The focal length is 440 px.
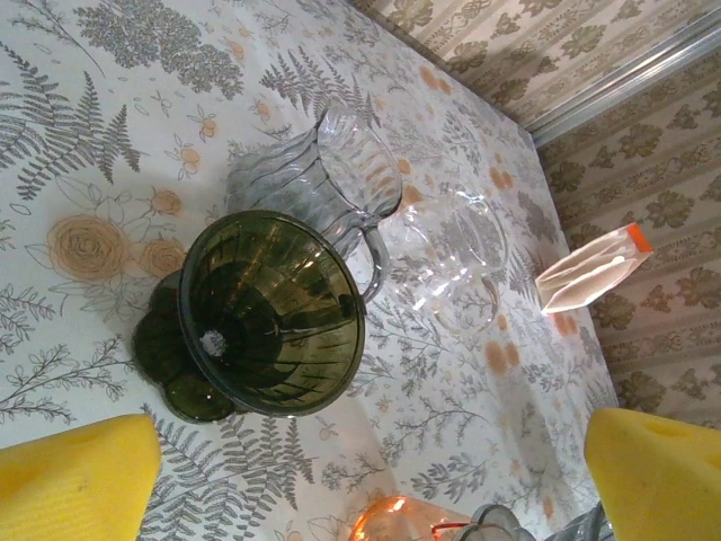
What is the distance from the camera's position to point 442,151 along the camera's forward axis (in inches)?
22.90

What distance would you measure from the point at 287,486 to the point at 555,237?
656mm

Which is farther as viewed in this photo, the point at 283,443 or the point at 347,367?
the point at 283,443

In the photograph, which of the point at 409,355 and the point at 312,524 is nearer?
the point at 312,524

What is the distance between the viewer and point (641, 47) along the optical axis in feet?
2.48

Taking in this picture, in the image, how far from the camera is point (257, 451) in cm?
26.9

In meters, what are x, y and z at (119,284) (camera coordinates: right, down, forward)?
(-0.139, 0.008, 0.247)

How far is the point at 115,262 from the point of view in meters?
0.25

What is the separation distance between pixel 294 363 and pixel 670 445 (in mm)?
200

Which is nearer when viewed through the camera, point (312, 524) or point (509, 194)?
point (312, 524)

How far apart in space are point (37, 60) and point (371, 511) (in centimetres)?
35.5

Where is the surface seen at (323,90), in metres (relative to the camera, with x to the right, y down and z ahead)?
(-0.041, -0.184, 0.446)

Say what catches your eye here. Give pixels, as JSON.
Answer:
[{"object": "clear fluted glass jug", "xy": [328, 169]}, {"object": "dark green glass dripper", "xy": [272, 310]}]

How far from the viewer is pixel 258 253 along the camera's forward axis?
0.796ft

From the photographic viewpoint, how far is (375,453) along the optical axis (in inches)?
13.01

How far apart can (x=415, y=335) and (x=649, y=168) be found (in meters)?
0.63

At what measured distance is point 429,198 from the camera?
0.51m

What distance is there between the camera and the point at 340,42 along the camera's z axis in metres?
0.50
